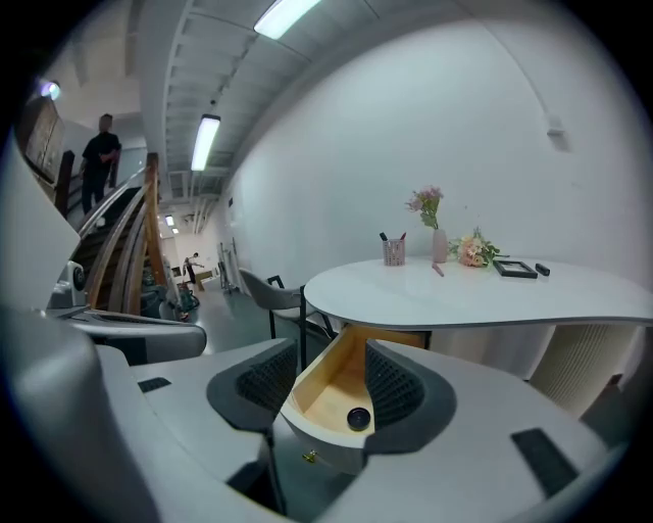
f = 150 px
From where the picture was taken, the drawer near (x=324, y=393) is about 32.5 centimetres away.
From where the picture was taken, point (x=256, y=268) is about 216.2 centimetres away.
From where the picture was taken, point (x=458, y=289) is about 29.8 centimetres away.
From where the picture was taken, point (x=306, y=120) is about 101.0 centimetres away.
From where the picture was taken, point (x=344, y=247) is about 103.7 centimetres away.
